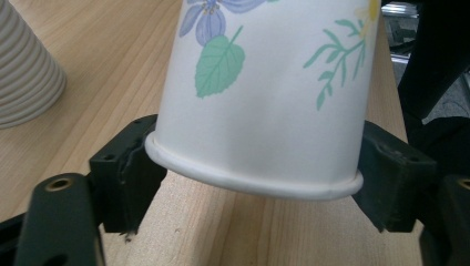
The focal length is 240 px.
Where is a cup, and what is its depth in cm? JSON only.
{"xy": [266, 100], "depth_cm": 6.1}
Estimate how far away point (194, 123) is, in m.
0.065
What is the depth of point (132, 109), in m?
0.179
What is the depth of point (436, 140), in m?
0.247
